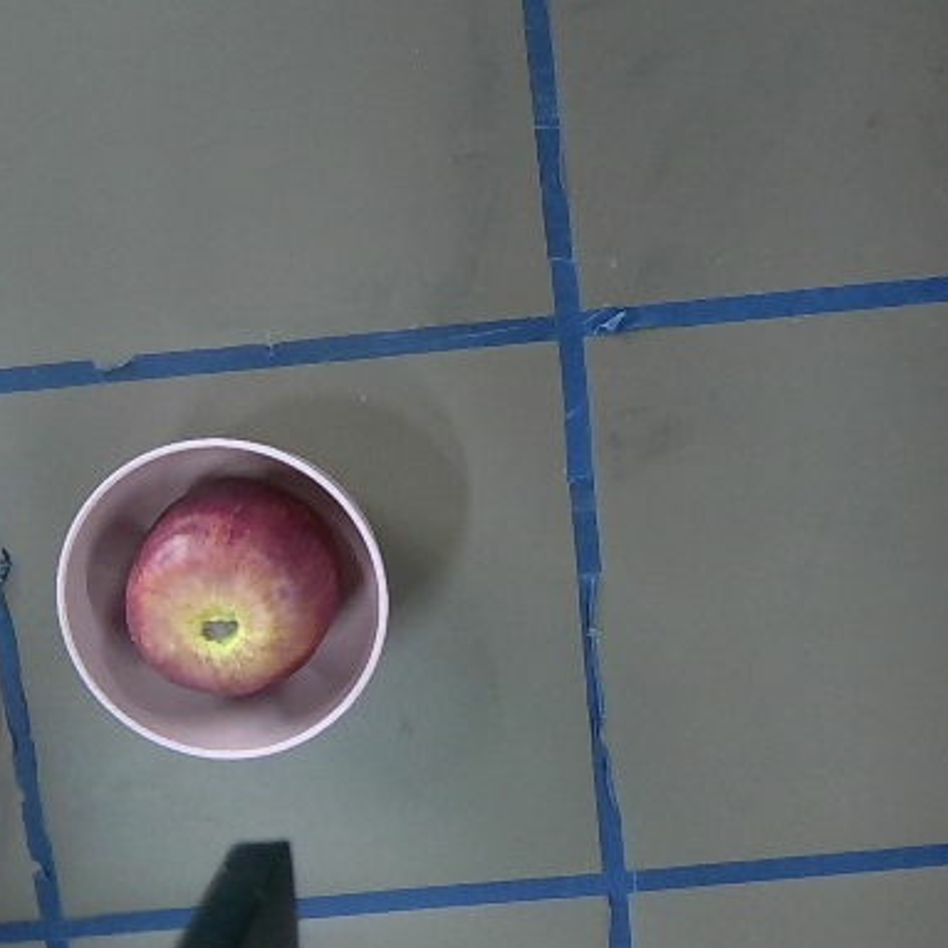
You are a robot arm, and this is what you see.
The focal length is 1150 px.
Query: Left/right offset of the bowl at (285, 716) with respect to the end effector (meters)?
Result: Left: 0.116 m
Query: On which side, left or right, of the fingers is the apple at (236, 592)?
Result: Left
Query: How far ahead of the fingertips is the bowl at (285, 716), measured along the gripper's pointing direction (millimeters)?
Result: 272 mm
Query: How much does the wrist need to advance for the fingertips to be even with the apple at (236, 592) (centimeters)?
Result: 23.8 cm
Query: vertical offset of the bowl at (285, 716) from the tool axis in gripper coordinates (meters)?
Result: Down: 0.073 m
